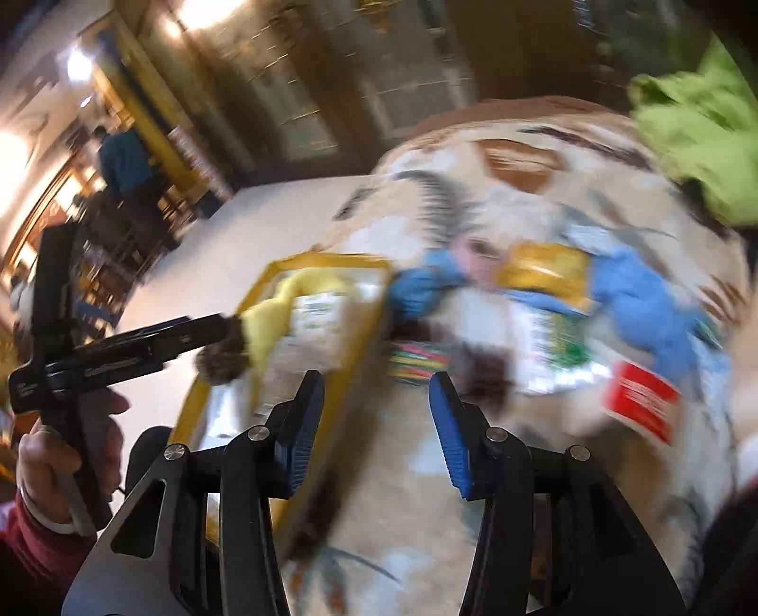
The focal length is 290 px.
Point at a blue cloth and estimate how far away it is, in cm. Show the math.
Location: (414, 292)
Opposite edges: (393, 310), (455, 259)
Span in pixels = √((455 - 393)² + (310 - 259)²) = 80 px
Real span ≈ 7.0 cm
Distance = focal length · real span / span in pixels = 290 · 7.0 / 80 = 25.4 cm
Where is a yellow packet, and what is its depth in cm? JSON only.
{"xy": [556, 270], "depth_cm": 18.8}
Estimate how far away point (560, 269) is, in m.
0.188
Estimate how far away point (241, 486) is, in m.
0.056
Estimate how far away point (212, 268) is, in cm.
152.7
